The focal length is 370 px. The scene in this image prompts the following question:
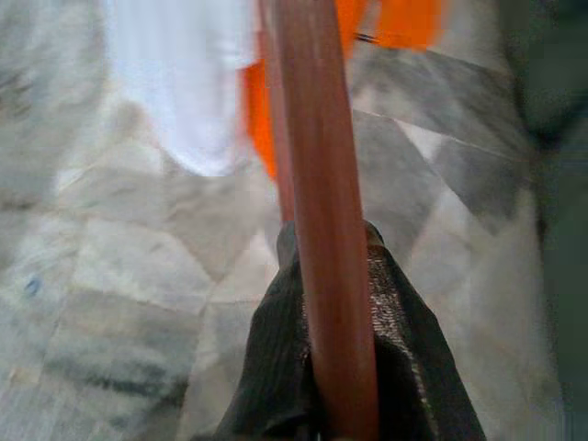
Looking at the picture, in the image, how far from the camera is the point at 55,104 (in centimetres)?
93.8

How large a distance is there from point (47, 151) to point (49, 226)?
7.75 inches

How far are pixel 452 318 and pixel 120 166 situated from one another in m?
0.821

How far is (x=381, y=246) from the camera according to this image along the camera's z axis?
0.235ft

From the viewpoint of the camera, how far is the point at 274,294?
0.227ft

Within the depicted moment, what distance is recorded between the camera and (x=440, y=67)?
109.1 centimetres

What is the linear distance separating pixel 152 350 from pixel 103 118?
581 millimetres

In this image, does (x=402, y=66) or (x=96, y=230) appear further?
(x=402, y=66)

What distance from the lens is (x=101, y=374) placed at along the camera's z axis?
680 millimetres

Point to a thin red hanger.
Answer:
(317,212)

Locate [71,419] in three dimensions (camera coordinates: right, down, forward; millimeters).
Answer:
(-383, 352, 646)

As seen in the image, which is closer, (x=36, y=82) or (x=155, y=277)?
(x=155, y=277)

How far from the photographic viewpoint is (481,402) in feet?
2.485

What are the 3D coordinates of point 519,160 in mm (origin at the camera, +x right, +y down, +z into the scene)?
(580, -142, 956)

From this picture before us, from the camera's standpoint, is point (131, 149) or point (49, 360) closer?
point (49, 360)

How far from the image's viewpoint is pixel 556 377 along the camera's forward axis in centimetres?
77.7

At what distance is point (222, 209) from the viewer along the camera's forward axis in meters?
0.844

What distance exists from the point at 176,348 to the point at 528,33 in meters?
1.119
